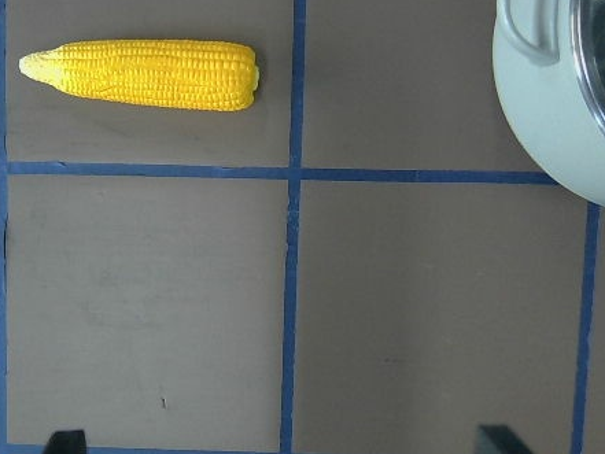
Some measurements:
### Suppose a robot must pull the corn at <184, 74>, not push it, so it lines up with the image centre. Which side of the corn at <184, 74> should the gripper hold, right or left?
right

### Which image half, right or left, should the arm drop a lid in so it shares a side with the corn at <184, 74>?
left

### Is the pot at <576, 33> closest to the right or left edge of the photo?
right

